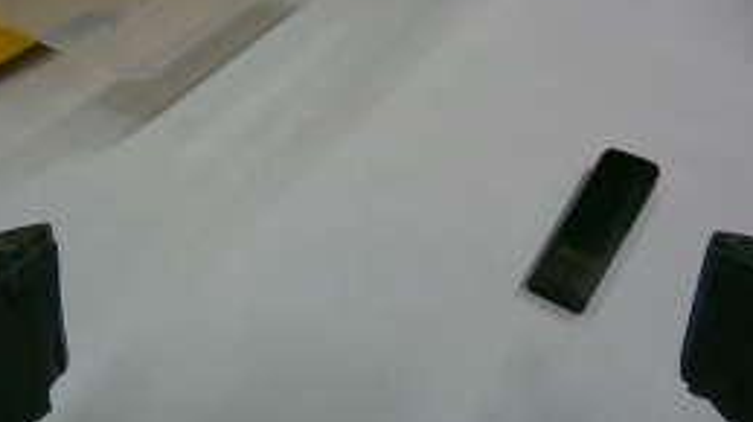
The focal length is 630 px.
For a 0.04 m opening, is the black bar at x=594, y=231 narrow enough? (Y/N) Y
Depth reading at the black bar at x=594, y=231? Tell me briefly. Maybe 0.179 m.
